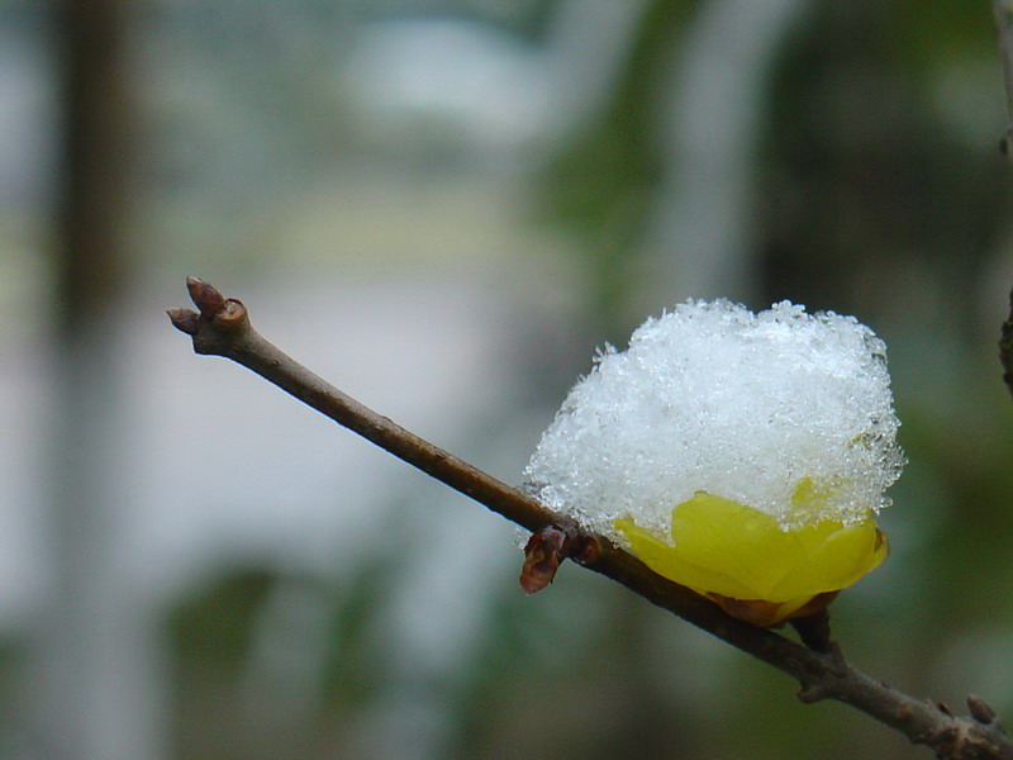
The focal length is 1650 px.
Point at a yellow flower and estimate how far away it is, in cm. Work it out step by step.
Location: (759, 555)
Opposite edges: (629, 545), (880, 563)
Size in pixels = √((880 − 629)² + (563 − 545)²) = 252 px
Physical size ≈ 1.8 cm
Distance = focal length × physical size ÷ size in pixels = 1650 × 1.8 ÷ 252 = 11.8 cm
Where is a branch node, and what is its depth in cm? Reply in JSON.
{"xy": [555, 554], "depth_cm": 11.7}
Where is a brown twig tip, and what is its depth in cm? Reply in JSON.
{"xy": [215, 304], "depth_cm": 11.1}
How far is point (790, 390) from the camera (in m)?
0.127
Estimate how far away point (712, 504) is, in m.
0.119
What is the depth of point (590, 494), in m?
0.126
